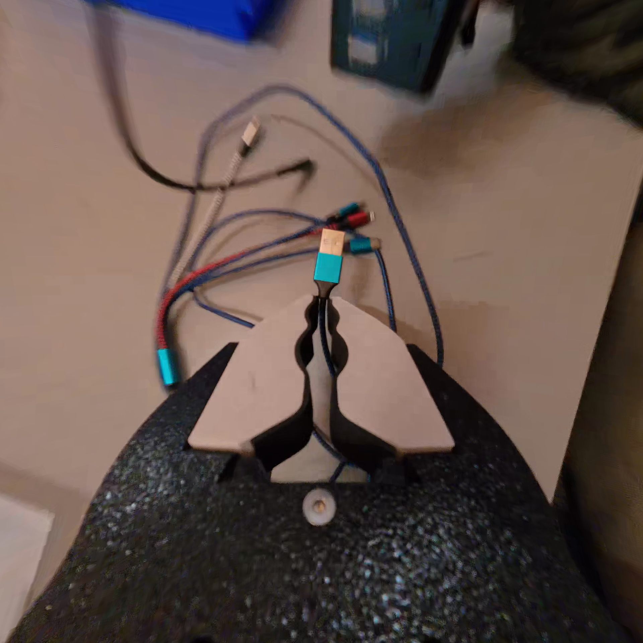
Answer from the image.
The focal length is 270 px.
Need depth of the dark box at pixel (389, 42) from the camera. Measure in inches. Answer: Estimated at 4.2 in.
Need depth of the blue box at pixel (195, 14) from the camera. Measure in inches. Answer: Estimated at 8.2 in.
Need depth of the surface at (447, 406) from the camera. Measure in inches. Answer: Estimated at 2.8 in.
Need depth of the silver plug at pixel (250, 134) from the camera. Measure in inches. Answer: Estimated at 8.4 in.
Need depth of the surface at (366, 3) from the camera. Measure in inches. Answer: Estimated at 4.0 in.
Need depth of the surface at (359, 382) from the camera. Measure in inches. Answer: Estimated at 3.1 in.
